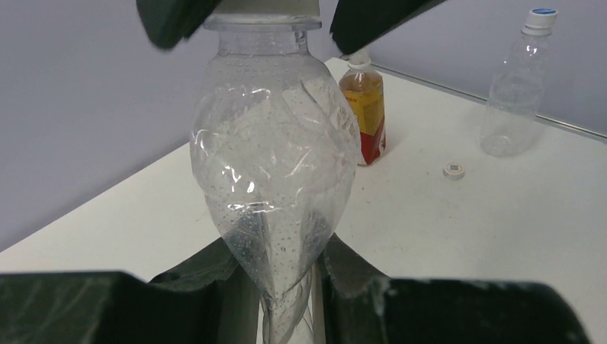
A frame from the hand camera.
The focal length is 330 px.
1. how far apart the point at (394,80) and the point at (69,246)
1. 124.7 cm
2. 39.6 cm
3. 70.3 cm
4. 22.3 cm
3. 70.3 cm
2. Is the point at (437,246) more than 110 cm from where the picture was taken?
1. Yes
2. No
2. No
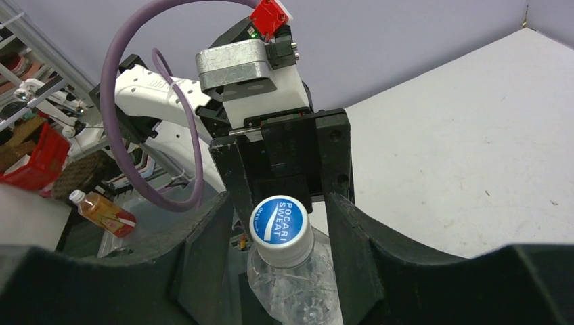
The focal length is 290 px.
3. how far apart the point at (258,54) and the point at (99,162)
1. 107.4 cm
2. 159.4 cm
2. 159.4 cm
4. Is the point at (258,54) more than 6.7 cm from where the picture was taken?
1. Yes
2. No
1. Yes
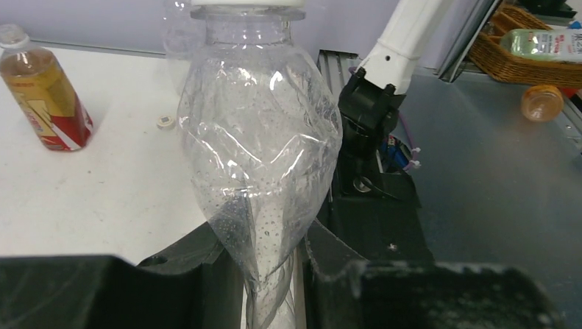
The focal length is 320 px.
5. how far apart the point at (429,110) and the point at (12,127)
1. 131.5 cm
2. 76.0 cm
3. 227.8 cm
2. 76.0 cm
6. Is the point at (252,268) more than 18 cm from where the picture was taken?
1. No
2. Yes
1. No
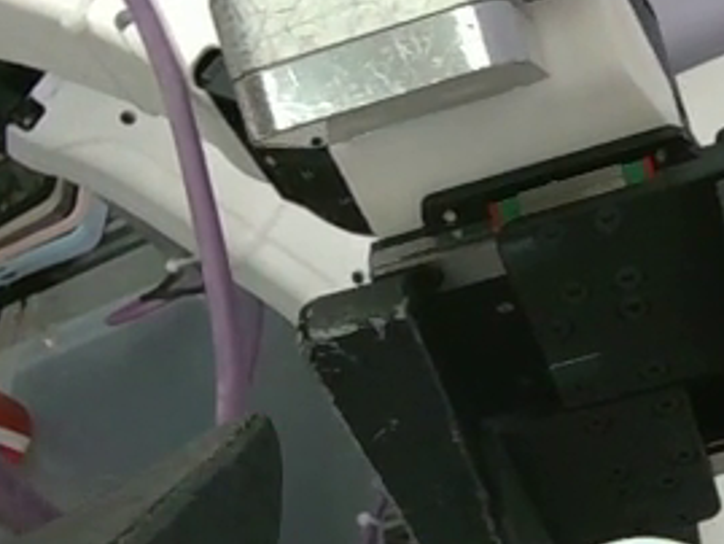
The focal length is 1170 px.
7. how far apart the point at (28,305) and the point at (652,461)
1. 89.9 cm
2. 185.5 cm
3. 43.5 cm
1. 89.9 cm
8. Is the point at (76,483) more than 54 cm from where the picture was taken?
1. Yes
2. No
1. Yes
